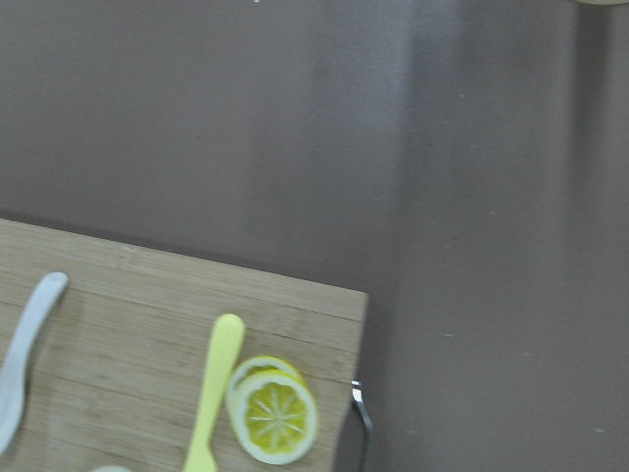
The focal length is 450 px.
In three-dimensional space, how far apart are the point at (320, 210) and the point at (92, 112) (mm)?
211

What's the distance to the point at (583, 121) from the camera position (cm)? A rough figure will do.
34

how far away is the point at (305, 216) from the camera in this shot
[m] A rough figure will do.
0.35

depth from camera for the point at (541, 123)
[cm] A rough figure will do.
34

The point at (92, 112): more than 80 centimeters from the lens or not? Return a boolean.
False

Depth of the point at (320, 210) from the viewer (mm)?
352

